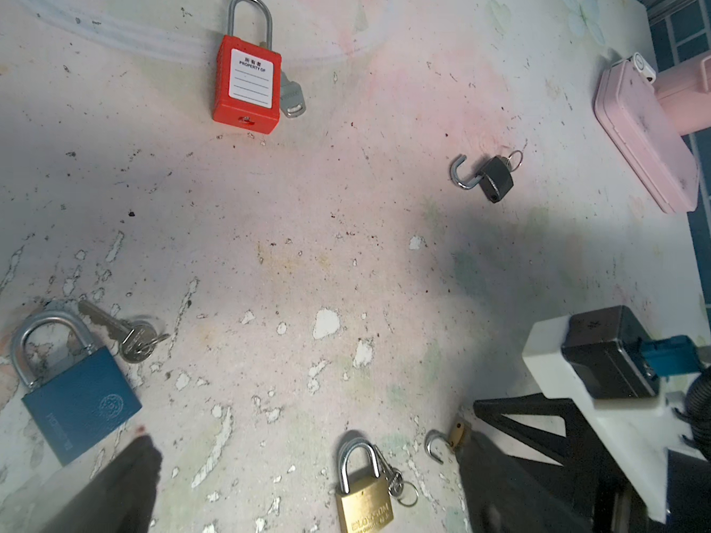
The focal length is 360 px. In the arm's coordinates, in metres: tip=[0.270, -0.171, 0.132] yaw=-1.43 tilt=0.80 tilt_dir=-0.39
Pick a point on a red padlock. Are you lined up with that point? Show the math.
Red padlock: pixel (247, 106)
Where the gripper would land if lowered straight down: (199, 383)
Offset right in the image ~ 0.015 m
Offset up in the image ~ 0.152 m
Image right, in the arm's axes = (cos(yaw), sin(yaw)) = (cos(-1.43), sin(-1.43)) = (0.140, -0.990)
Image up, in the arm's axes = (-sin(yaw), cos(yaw)) = (0.990, 0.140)
Move = offset right * image right + offset up * image up = 0.015 * (0.140, -0.990) + 0.152 * (0.990, 0.140) = (0.153, 0.006) m
Target = tip + move = (0.270, -0.171) + (0.153, 0.006) = (0.423, -0.165) m
Length of the move = sqrt(0.153**2 + 0.006**2) = 0.153 m
Lined up (within 0.02 m)? 0.153 >= 0.02, so no
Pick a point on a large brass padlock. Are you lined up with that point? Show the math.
Large brass padlock: pixel (364, 502)
Where the gripper would land if lowered straight down: (199, 383)
Offset right in the image ~ 0.102 m
Offset up in the image ~ -0.071 m
Image right, in the arm's axes = (cos(yaw), sin(yaw)) = (cos(-1.43), sin(-1.43)) = (0.140, -0.990)
Image up, in the arm's axes = (-sin(yaw), cos(yaw)) = (0.990, 0.140)
Move = offset right * image right + offset up * image up = 0.102 * (0.140, -0.990) + (-0.071) * (0.990, 0.140) = (-0.056, -0.111) m
Target = tip + move = (0.270, -0.171) + (-0.056, -0.111) = (0.214, -0.282) m
Length of the move = sqrt((-0.056)**2 + (-0.111)**2) = 0.124 m
Lined up (within 0.02 m)? 0.124 >= 0.02, so no
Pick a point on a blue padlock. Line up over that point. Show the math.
Blue padlock: pixel (83, 403)
Where the gripper would land if lowered straight down: (199, 383)
Offset right in the image ~ -0.055 m
Offset up in the image ~ -0.002 m
Image right, in the arm's axes = (cos(yaw), sin(yaw)) = (cos(-1.43), sin(-1.43)) = (0.140, -0.990)
Image up, in the arm's axes = (-sin(yaw), cos(yaw)) = (0.990, 0.140)
Move = offset right * image right + offset up * image up = -0.055 * (0.140, -0.990) + (-0.002) * (0.990, 0.140) = (-0.010, 0.054) m
Target = tip + move = (0.270, -0.171) + (-0.010, 0.054) = (0.260, -0.117) m
Length of the move = sqrt((-0.010)**2 + 0.054**2) = 0.055 m
Lined up already (within 0.02 m)? 0.055 >= 0.02, so no
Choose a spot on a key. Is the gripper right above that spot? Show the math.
Key: pixel (136, 337)
Where the gripper would land if lowered straight down: (199, 383)
Offset right in the image ~ -0.035 m
Offset up in the image ~ 0.025 m
Image right, in the arm's axes = (cos(yaw), sin(yaw)) = (cos(-1.43), sin(-1.43)) = (0.140, -0.990)
Image up, in the arm's axes = (-sin(yaw), cos(yaw)) = (0.990, 0.140)
Move = offset right * image right + offset up * image up = -0.035 * (0.140, -0.990) + 0.025 * (0.990, 0.140) = (0.020, 0.038) m
Target = tip + move = (0.270, -0.171) + (0.020, 0.038) = (0.290, -0.133) m
Length of the move = sqrt(0.020**2 + 0.038**2) = 0.043 m
Lined up (within 0.02 m)? 0.043 >= 0.02, so no
